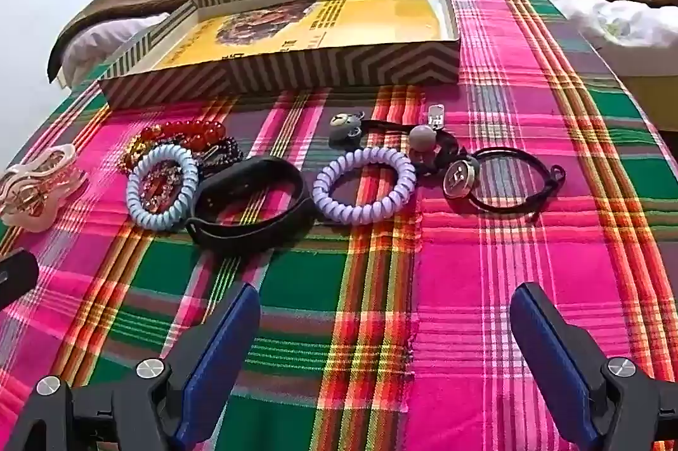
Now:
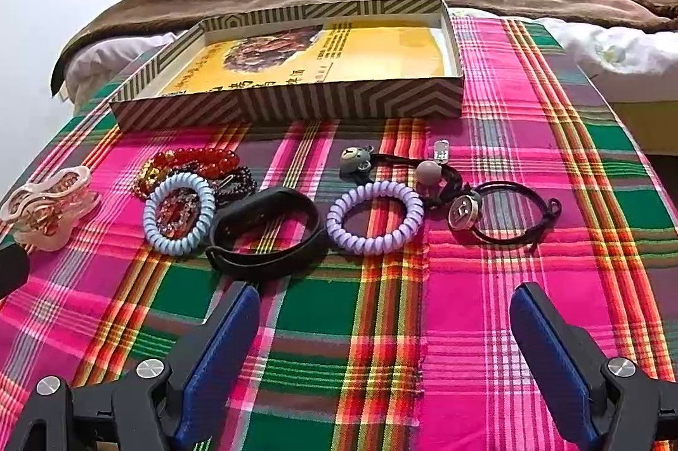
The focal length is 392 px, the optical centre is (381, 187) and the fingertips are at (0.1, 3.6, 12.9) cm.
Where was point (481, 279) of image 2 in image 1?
[478, 250]
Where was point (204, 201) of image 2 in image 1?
[187, 173]
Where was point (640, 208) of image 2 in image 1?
[649, 177]
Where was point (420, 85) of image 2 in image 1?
[414, 50]
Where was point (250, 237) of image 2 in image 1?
[234, 208]
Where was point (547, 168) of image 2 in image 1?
[549, 134]
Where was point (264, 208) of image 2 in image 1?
[248, 177]
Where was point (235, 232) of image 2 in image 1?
[218, 203]
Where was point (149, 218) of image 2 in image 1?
[132, 192]
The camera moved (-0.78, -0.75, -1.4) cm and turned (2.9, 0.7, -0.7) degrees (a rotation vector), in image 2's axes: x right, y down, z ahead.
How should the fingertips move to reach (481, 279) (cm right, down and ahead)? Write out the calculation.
Same point in image 1: (478, 250)
Lens distortion: small
With the camera's turn undone = (478, 250) rotated by (-2.9, -0.7, 0.7) degrees = (473, 271)
Disparity in x = 473 - 481 = -8 px, too small to triangulate
Depth ~ 18.6 cm
Right of the camera ~ 4.9 cm
Down from the camera ~ 4.6 cm
Offset = (right, down, depth) - fingertips = (4.9, 4.6, 18.6) - (0.1, 3.6, 12.9) = (4.8, 1.0, 5.7) cm
Between the fingers? no
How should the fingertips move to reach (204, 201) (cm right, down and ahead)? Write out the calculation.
Same point in image 1: (187, 173)
Lens distortion: too large to triangulate
Depth ~ 21.6 cm
Right of the camera ~ -10.6 cm
Down from the camera ~ 0.9 cm
Offset = (right, down, depth) - fingertips = (-10.6, 0.9, 21.6) - (0.1, 3.6, 12.9) = (-10.7, -2.7, 8.7) cm
Between the fingers? no
